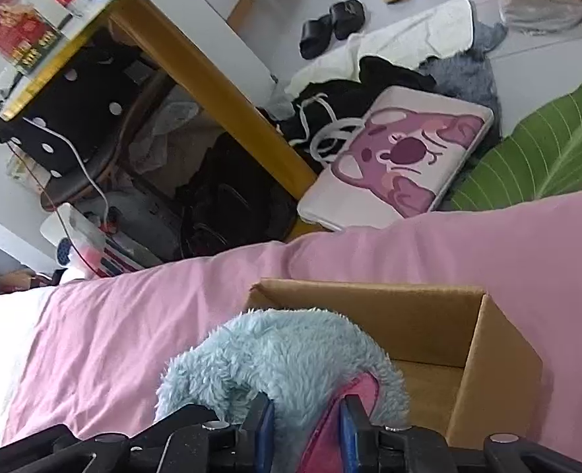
Query: Does the camera see the plush toy at x=276, y=352 from a shorter distance than the surface at x=311, y=35? Answer yes or no.
Result: yes
Query: At which pixel can you see a cardboard box, and how far away, in millimetres?
Result: x=480, y=352, 176 mm
